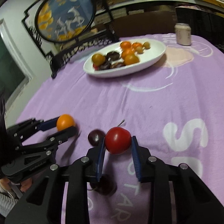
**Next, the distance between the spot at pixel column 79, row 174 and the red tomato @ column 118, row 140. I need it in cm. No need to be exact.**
6 cm

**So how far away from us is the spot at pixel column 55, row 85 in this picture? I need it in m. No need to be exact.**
0.39 m

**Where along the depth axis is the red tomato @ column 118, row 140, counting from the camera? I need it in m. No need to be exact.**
0.11 m

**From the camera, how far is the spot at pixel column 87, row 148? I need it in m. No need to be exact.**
0.16 m

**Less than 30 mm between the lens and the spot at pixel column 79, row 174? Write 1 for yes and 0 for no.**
0

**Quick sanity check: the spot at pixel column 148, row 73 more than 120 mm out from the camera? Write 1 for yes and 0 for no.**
1

